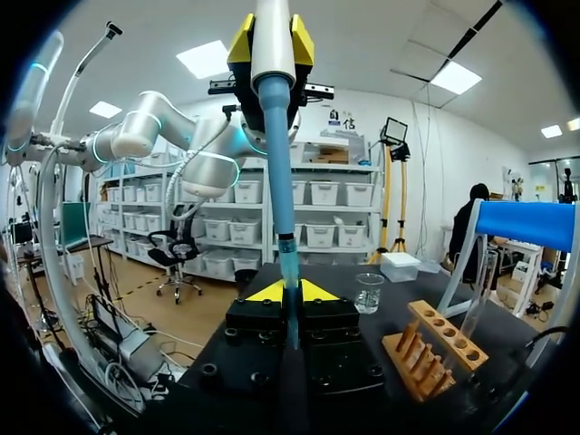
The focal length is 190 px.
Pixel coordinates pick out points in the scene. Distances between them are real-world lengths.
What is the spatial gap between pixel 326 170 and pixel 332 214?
0.52 meters

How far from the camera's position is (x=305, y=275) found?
61.7 cm

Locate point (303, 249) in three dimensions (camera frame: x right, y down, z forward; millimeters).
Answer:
(93, 378, 1898)

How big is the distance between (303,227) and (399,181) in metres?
1.43

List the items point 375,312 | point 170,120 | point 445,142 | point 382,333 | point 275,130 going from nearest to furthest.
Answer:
point 275,130 → point 382,333 → point 375,312 → point 170,120 → point 445,142

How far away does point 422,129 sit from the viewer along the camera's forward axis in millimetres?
2182

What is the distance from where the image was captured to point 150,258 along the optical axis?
2.14 metres

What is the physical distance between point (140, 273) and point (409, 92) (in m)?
4.57

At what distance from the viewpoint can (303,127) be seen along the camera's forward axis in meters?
2.35

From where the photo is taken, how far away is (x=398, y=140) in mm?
1619

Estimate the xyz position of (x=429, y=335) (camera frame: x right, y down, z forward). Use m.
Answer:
(0.263, 0.241, 0.241)

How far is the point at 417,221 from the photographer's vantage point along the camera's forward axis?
2223 mm

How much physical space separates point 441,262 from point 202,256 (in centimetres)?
308.3

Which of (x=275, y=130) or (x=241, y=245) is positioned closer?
(x=275, y=130)

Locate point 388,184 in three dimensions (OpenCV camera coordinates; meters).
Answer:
(0.913, -0.267, 1.678)

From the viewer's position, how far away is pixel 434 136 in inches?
85.63

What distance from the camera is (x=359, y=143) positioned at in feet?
7.50

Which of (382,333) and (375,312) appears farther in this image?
(375,312)

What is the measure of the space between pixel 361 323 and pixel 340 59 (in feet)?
7.85

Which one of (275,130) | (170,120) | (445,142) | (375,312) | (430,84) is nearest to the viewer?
(275,130)

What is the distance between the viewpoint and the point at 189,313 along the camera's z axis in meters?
1.35

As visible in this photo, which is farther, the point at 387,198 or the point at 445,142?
the point at 445,142

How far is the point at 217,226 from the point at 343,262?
1.49 metres
